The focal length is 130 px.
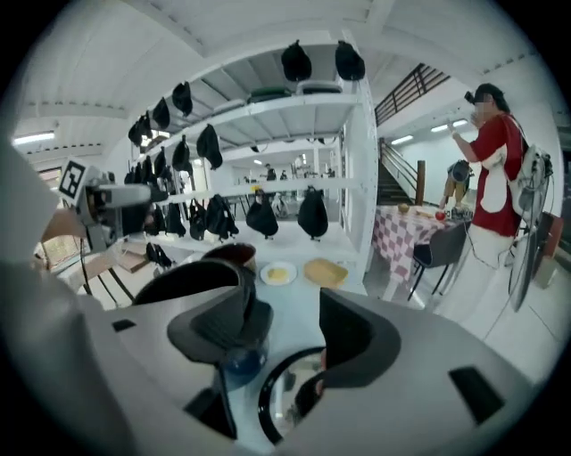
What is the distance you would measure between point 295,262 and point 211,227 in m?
0.523

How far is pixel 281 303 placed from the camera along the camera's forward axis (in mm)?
402

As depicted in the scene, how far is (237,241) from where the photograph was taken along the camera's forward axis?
904mm

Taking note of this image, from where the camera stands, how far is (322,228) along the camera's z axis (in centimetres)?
62.6

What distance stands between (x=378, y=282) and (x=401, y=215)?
30.80 inches

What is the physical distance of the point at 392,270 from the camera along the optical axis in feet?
2.383

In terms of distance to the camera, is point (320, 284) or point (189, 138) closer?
point (320, 284)

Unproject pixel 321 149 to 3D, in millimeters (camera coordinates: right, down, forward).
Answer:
(1536, -3077, 4989)

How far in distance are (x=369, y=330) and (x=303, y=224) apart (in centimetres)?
61.0

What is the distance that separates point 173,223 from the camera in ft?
2.655

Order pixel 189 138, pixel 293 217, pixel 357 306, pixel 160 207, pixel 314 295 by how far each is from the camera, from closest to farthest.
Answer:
pixel 357 306, pixel 314 295, pixel 189 138, pixel 160 207, pixel 293 217

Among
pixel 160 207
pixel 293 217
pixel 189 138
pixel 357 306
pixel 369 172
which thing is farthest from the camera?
pixel 293 217

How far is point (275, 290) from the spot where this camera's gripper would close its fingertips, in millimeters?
399

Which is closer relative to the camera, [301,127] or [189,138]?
[189,138]

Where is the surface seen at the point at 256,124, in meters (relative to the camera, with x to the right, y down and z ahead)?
(-0.177, -0.639, 0.733)

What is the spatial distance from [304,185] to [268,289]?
47.9 centimetres

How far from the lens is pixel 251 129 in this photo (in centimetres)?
81.9

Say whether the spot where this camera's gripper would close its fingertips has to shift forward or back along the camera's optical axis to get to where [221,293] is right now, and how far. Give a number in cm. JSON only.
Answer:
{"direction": "back", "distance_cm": 3.4}

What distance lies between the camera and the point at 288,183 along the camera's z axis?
0.635 meters

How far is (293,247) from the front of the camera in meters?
0.823

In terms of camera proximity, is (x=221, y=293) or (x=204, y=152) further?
(x=204, y=152)

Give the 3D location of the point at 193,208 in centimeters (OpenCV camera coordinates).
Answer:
(-60.6, -10.1, 79.3)

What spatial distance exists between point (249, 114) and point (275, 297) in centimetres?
83.8

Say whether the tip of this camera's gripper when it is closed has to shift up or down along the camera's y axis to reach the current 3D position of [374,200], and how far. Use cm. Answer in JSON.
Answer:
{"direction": "up", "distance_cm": 16.8}

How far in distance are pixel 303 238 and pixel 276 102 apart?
83.2 centimetres

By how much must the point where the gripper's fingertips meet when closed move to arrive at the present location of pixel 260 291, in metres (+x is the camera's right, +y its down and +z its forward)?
(-0.081, 0.195, 0.350)

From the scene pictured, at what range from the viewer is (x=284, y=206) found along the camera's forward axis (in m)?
2.713
